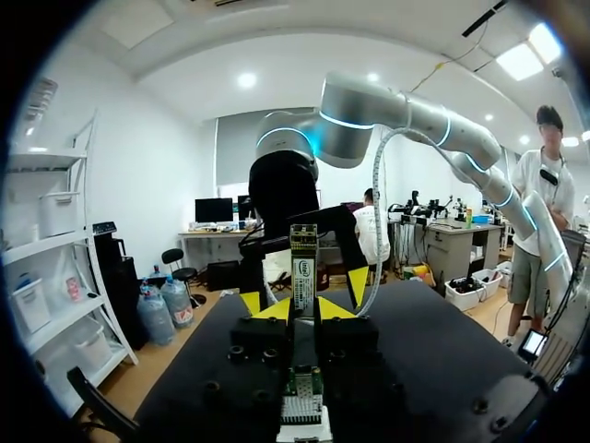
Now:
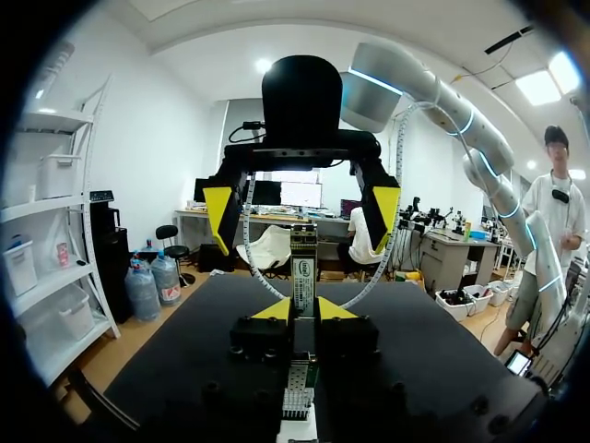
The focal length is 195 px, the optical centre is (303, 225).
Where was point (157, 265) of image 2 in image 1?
[166, 289]
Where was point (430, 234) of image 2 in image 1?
[433, 226]
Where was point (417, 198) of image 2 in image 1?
[415, 192]
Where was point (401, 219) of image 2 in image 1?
[402, 214]
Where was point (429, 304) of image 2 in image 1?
[432, 299]
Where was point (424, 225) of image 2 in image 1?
[425, 218]
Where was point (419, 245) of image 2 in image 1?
[423, 238]
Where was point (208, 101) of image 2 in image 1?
[197, 122]
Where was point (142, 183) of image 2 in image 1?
[142, 210]
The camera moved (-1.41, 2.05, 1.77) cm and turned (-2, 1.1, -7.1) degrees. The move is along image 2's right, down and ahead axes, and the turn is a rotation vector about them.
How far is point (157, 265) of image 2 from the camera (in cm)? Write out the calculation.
In image 1: (166, 289)
Lens distortion: too large to triangulate
Depth ≈ 128.3 cm
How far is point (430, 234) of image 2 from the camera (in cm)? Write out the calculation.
In image 1: (433, 226)
Lens distortion: too large to triangulate
Depth ≈ 173.7 cm
